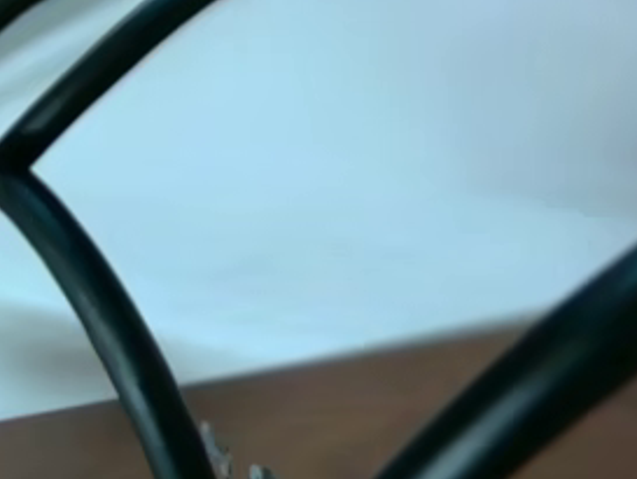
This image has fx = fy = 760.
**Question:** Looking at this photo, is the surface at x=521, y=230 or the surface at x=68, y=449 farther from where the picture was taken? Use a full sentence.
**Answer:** Checking the surface at x=521, y=230 against the surface at x=68, y=449, the farther from the camera turns out to be the surface at x=68, y=449.

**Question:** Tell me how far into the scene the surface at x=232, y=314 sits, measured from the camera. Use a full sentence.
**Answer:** Relative to the camera, the surface at x=232, y=314 sits at a depth of 63.5 cm.

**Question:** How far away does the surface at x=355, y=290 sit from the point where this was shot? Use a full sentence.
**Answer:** The surface at x=355, y=290 appears at a camera distance of 59.9 cm.

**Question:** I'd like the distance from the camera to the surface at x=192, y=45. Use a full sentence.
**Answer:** Seen from the camera, the surface at x=192, y=45 lies at a depth of 42.7 cm.

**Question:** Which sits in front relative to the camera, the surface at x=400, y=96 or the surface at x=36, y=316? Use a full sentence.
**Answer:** Between the surface at x=400, y=96 and the surface at x=36, y=316, the one more in the foreground is the surface at x=400, y=96.

